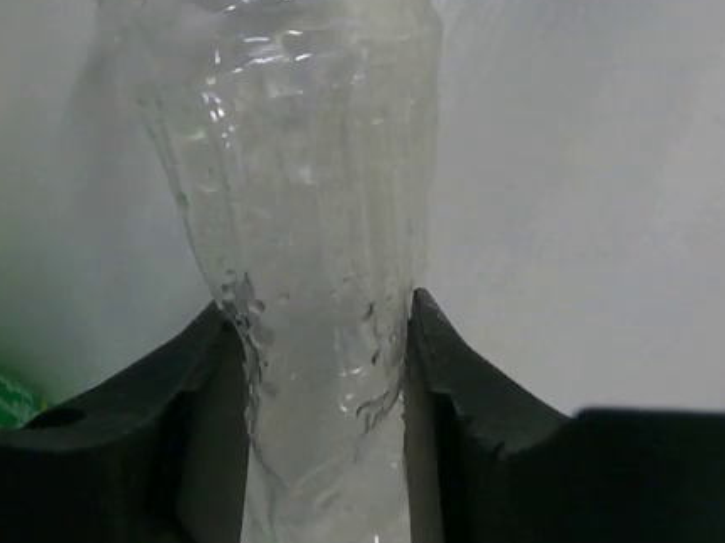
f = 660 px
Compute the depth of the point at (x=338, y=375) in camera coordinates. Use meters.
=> 0.180m
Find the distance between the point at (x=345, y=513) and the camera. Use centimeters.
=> 19.7cm
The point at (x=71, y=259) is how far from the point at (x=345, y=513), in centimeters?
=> 10.5cm
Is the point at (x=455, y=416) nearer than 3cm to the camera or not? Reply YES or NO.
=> NO
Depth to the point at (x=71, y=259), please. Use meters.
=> 0.166m
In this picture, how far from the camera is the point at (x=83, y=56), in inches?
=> 6.0in
